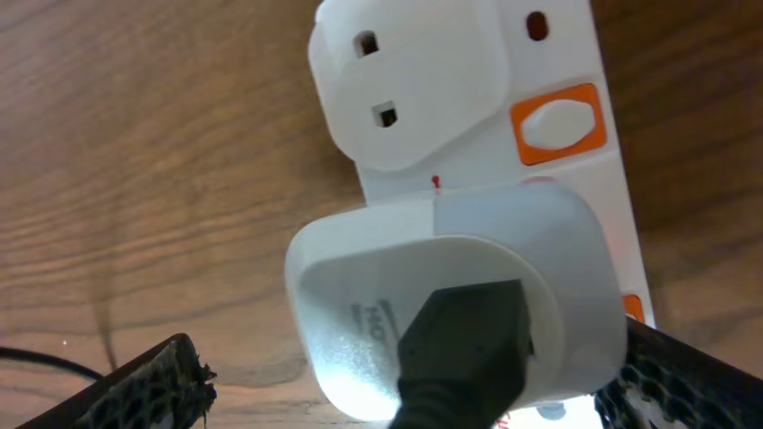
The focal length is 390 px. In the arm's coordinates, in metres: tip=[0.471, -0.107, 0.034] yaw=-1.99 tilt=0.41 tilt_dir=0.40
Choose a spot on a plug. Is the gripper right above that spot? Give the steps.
Plug: pixel (409, 58)
Spot straight below the gripper: (377, 354)
Offset right in the image: about 0.004 m
Offset up in the image: about 0.073 m
Image right, in the arm's axes = (cos(yaw), sin(yaw)) = (cos(-1.99), sin(-1.99)) = (-0.407, -0.913)
Image up, in the arm's axes = (-sin(yaw), cos(yaw)) = (0.913, -0.407)
Move = offset right * image right + offset up * image up = 0.004 * (-0.407, -0.913) + 0.073 * (0.913, -0.407) = (0.065, -0.033) m
Target = tip + move = (0.471, -0.107) + (0.065, -0.033) = (0.536, -0.140) m
Distance to move = sqrt(0.065^2 + (-0.033)^2) = 0.073 m
Lined up (within 0.02 m)? 0.073 >= 0.02, so no
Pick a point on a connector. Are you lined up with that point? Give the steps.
Connector: pixel (465, 350)
Spot straight below the gripper: (377, 354)
Offset right in the image: about 0.024 m
Offset up in the image: about 0.025 m
Image right, in the arm's axes = (cos(yaw), sin(yaw)) = (cos(-1.99), sin(-1.99)) = (-0.407, -0.913)
Image up, in the arm's axes = (-sin(yaw), cos(yaw)) = (0.913, -0.407)
Move = offset right * image right + offset up * image up = 0.024 * (-0.407, -0.913) + 0.025 * (0.913, -0.407) = (0.013, -0.032) m
Target = tip + move = (0.471, -0.107) + (0.013, -0.032) = (0.484, -0.139) m
Distance to move = sqrt(0.013^2 + (-0.032)^2) = 0.035 m
Lined up (within 0.02 m)? 0.035 >= 0.02, so no
